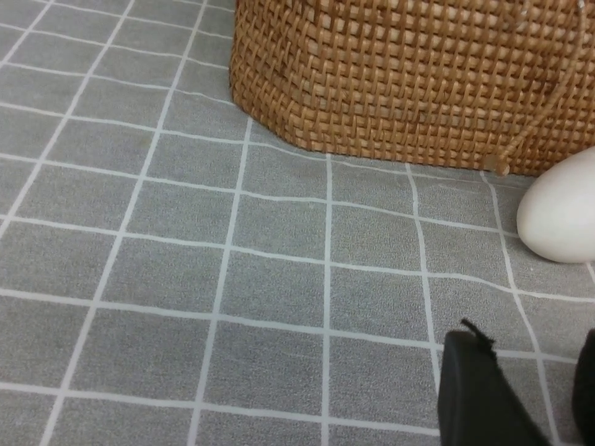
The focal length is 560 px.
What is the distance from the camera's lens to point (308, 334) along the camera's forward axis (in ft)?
0.79

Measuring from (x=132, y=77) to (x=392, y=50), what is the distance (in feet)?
0.53

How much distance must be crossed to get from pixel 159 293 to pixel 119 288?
0.054ft

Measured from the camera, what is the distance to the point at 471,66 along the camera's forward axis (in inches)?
11.55

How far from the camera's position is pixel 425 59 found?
11.38 inches

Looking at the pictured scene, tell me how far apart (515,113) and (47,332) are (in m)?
0.26

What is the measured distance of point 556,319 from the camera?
0.27 m

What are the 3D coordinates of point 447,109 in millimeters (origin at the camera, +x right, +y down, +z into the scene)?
(84, -63, 311)

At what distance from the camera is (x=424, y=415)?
22.3cm

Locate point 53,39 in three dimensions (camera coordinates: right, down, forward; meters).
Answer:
(-0.153, -0.115, 0.359)

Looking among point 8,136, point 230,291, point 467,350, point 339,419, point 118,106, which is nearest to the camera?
point 467,350

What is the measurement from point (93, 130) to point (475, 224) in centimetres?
21.4

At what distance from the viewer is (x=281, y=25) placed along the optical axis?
0.29m

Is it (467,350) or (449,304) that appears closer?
(467,350)

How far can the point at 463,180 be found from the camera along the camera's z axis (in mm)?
334

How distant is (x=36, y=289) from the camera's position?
0.23 metres

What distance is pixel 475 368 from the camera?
9.6 cm

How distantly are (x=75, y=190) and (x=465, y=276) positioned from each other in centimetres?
19.6

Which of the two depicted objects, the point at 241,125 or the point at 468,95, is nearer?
the point at 468,95

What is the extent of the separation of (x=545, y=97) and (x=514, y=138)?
29 millimetres

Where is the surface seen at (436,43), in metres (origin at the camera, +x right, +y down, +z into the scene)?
(0.070, -0.091, 0.283)

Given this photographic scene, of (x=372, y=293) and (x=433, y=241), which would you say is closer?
(x=372, y=293)

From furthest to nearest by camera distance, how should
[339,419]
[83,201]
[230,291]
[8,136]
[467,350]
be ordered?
1. [8,136]
2. [83,201]
3. [230,291]
4. [339,419]
5. [467,350]
